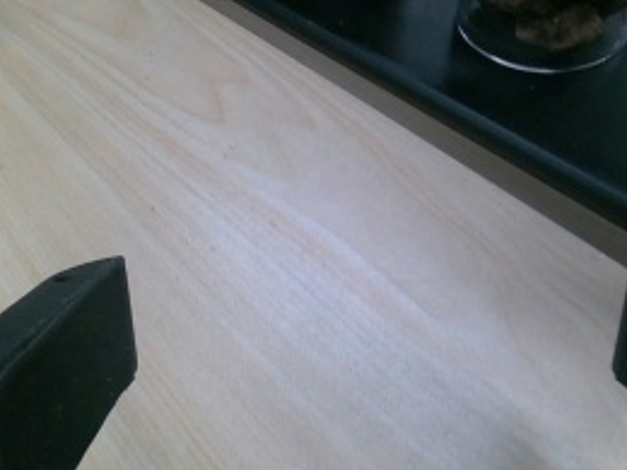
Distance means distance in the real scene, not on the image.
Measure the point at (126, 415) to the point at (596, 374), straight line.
12.8cm
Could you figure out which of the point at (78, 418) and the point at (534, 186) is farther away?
the point at (534, 186)
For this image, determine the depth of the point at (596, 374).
13.6cm
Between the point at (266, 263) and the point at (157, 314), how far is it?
3.7cm
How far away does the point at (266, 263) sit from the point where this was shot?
16.6cm
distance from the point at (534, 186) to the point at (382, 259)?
5.6cm
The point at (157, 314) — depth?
16.1cm
